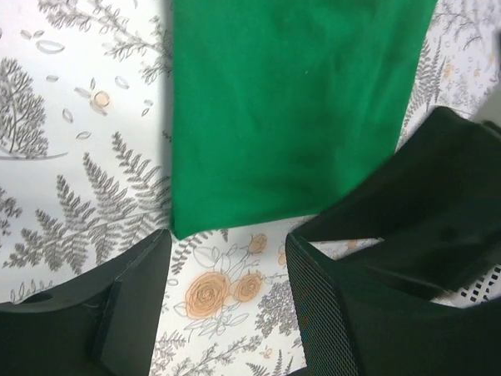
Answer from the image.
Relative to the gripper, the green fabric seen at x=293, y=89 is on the right.
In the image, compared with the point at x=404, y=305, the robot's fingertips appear higher.
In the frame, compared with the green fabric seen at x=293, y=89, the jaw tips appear lower.
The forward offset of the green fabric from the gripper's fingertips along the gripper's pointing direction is 120 mm.
